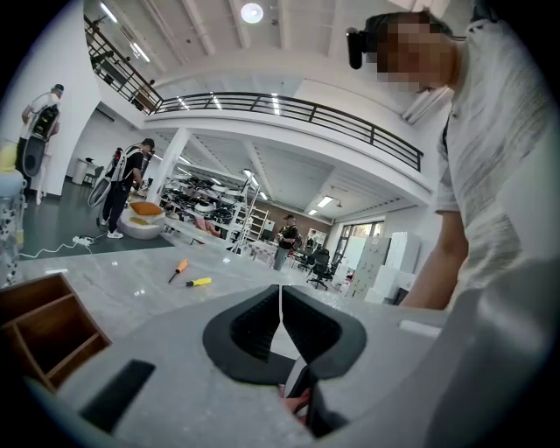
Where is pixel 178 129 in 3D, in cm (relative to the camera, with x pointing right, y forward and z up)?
(-244.3, 230.7, 219.5)

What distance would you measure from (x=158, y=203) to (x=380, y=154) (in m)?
4.540

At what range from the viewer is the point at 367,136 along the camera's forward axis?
7.063 ft

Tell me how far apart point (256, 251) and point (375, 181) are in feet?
9.143

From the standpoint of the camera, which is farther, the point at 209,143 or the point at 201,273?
the point at 209,143

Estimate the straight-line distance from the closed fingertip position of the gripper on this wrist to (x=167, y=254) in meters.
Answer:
0.617

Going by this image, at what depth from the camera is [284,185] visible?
430.7 cm

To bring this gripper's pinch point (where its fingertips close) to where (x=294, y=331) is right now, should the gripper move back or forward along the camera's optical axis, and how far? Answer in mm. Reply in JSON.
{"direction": "back", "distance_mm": 28}

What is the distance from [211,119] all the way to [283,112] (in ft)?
5.047

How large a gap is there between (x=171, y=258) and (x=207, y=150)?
4.322 metres

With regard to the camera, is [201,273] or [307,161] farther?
[307,161]

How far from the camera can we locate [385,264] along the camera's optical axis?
85.26 inches

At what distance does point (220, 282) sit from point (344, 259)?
4591 millimetres

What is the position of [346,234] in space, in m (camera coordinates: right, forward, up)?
(2.392, 4.451, -0.482)

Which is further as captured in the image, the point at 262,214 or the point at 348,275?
the point at 262,214

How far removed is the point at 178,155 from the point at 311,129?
2.881m

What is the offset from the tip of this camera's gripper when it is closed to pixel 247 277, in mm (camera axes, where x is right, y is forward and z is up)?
(-168, 489, -218)

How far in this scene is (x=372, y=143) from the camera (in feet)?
6.978

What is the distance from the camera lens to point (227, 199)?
6.910ft

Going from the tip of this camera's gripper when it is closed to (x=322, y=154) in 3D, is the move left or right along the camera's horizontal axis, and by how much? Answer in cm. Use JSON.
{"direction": "right", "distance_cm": 69.2}

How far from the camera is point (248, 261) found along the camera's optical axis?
84.2 centimetres

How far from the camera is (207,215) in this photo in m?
2.141

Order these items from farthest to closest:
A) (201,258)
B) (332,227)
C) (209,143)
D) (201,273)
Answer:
(332,227) → (209,143) → (201,258) → (201,273)

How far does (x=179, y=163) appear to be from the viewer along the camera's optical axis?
7.578 feet

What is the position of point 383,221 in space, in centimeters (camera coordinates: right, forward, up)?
(309.1, 337.6, -0.7)

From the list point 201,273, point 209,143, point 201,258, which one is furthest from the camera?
point 209,143

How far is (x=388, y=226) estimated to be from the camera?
2923 mm
